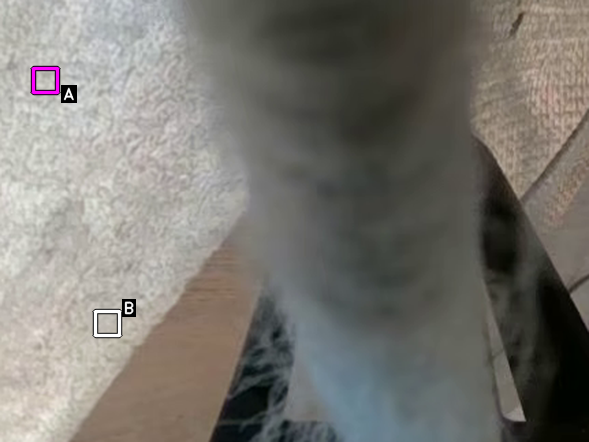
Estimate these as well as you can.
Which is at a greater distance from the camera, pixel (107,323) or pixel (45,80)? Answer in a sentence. Between pixel (107,323) and pixel (45,80), the one lying at greater depth is pixel (107,323).
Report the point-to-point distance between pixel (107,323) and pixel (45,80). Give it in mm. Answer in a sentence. The segment joining pixel (107,323) and pixel (45,80) has a length of 196 millimetres.
